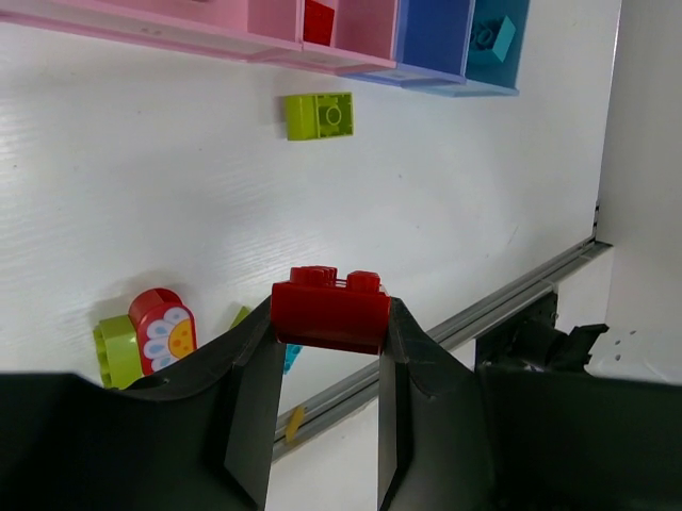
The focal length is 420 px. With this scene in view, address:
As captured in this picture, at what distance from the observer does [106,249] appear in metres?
0.280

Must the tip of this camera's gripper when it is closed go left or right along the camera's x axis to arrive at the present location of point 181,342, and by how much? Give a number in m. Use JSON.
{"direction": "left", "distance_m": 0.107}

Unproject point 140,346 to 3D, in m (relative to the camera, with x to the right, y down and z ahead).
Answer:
(-0.135, 0.059, 0.279)

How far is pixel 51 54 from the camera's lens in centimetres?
23.7

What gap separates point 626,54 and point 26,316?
80.9cm

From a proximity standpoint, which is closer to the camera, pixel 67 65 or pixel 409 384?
pixel 409 384

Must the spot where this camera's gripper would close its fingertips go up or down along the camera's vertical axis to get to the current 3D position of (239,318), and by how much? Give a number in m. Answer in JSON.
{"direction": "down", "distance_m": 0.033}

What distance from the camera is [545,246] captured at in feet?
2.030

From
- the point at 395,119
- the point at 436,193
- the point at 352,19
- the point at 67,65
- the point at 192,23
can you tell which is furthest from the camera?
the point at 436,193

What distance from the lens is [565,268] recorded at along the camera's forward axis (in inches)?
26.59

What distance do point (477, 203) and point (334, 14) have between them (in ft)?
0.894

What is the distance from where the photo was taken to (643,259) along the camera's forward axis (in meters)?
0.710

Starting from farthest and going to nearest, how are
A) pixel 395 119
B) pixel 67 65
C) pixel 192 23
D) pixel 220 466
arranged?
pixel 395 119
pixel 67 65
pixel 192 23
pixel 220 466

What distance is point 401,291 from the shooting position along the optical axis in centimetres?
46.0

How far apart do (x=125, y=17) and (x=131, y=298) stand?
0.182 m

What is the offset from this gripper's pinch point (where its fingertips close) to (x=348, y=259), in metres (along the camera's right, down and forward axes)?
(0.014, -0.017, 0.255)

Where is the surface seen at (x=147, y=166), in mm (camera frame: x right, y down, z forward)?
(-131, -63, 281)

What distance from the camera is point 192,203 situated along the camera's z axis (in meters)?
0.305

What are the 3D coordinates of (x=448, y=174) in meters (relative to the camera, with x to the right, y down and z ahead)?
(0.116, -0.093, 0.455)

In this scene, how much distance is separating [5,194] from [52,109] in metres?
0.057

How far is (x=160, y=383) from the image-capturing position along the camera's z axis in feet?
0.237

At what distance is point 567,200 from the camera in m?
0.622

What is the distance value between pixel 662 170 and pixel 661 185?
0.024 metres

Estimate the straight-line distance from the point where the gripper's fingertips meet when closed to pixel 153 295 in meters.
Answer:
0.193

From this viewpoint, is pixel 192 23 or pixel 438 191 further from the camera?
pixel 438 191

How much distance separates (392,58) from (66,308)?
0.278 m

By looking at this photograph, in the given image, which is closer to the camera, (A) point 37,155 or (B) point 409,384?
(B) point 409,384
